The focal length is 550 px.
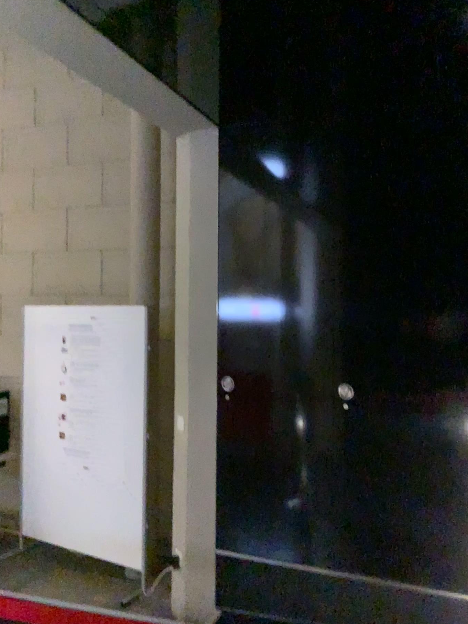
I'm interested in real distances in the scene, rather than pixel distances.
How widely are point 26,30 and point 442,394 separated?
96.7 inches

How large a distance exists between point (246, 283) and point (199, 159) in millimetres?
812

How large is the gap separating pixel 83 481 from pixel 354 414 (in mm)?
2211

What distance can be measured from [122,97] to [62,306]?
6.95 ft

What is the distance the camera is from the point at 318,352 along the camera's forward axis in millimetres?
3011

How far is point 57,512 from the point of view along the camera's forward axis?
166 inches

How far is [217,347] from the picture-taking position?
3.25 m

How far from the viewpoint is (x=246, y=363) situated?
317 cm

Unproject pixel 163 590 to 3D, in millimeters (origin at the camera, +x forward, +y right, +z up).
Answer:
(3773, -483, -1899)

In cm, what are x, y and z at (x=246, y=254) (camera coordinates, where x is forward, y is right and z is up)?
(317, 7, 33)

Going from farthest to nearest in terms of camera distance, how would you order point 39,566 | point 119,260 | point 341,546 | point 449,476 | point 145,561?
point 119,260 > point 39,566 > point 145,561 > point 341,546 > point 449,476

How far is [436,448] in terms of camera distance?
9.03ft

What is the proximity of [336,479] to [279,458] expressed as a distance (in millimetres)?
330

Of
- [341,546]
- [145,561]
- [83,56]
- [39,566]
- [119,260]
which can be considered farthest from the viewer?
[119,260]

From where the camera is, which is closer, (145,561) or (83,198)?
(145,561)

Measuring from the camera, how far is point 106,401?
12.9 ft

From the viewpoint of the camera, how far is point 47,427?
169 inches

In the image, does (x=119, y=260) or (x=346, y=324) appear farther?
(x=119, y=260)

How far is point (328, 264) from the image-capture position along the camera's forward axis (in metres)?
3.01

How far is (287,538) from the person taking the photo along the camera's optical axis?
10.0 feet

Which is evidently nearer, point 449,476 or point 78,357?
point 449,476

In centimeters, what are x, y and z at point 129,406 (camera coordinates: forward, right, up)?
(385, -73, -67)

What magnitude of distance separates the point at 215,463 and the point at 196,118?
1991mm
